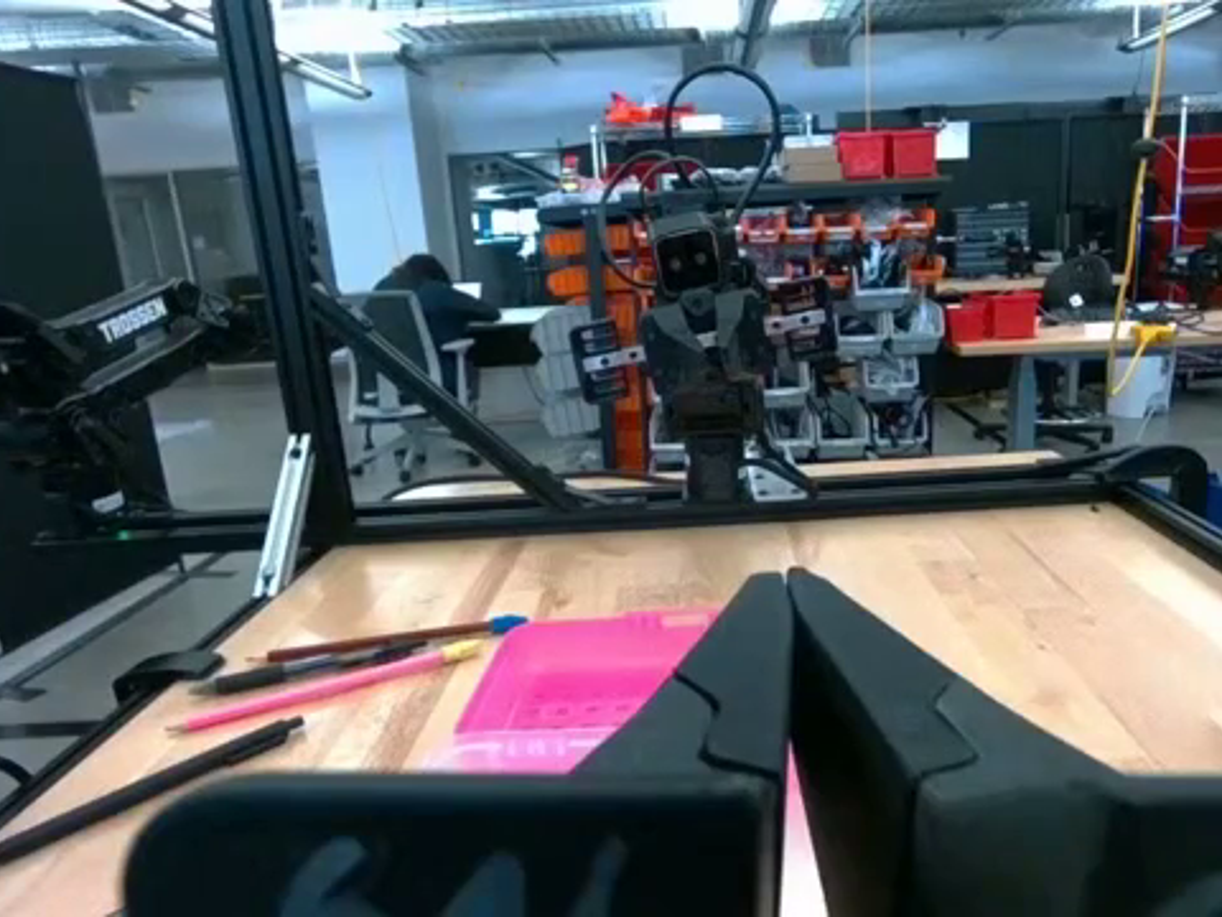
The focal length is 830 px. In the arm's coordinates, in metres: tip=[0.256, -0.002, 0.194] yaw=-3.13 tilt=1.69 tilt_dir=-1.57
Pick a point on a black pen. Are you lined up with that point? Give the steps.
Black pen: at (271, 737)
Spot straight below the gripper: below the picture
Error right in the picture: about -0.258 m
Error up in the picture: about 0.301 m
Picture right, in the arm's axes = (cos(yaw), sin(yaw)) = (cos(-3.13), sin(-3.13)) = (-1.000, -0.012)
Picture up, in the arm's axes = (-sin(yaw), cos(yaw)) = (0.012, -1.000)
Move = error right * picture right + error up * picture up = -0.258 * (-1.000, -0.012) + 0.301 * (0.012, -1.000) = (0.262, -0.298) m
New position = tip + move = (0.256, -0.002) + (0.262, -0.298) = (0.518, -0.300) m
Distance to move = sqrt(0.262^2 + (-0.298)^2) = 0.397 m
Lined up (within 0.02 m)? 0.397 >= 0.02, so no
